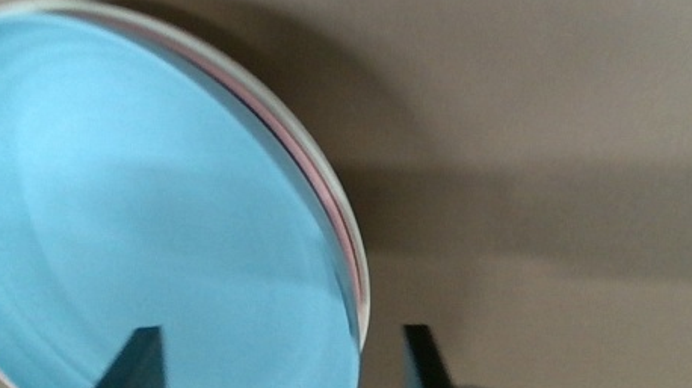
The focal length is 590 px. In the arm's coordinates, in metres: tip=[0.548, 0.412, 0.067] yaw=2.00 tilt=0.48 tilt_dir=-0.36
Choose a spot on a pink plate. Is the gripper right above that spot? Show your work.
Pink plate: pixel (318, 172)
Going straight down, the gripper lands at: (328, 264)
Gap right in the image ≈ -0.001 m
Gap up in the image ≈ 0.038 m
Image right, in the arm's axes = (cos(yaw), sin(yaw)) = (cos(2.00), sin(2.00)) = (-0.416, 0.909)
Image up, in the arm's axes = (-sin(yaw), cos(yaw)) = (-0.909, -0.416)
Move = gap right * image right + gap up * image up = -0.001 * (-0.416, 0.909) + 0.038 * (-0.909, -0.416) = (-0.034, -0.017) m
Goal = tip + move = (0.548, 0.412) + (-0.034, -0.017) = (0.514, 0.395) m
Length of the move = sqrt((-0.034)^2 + (-0.017)^2) = 0.038 m
Lined up (within 0.02 m)? 0.038 >= 0.02, so no
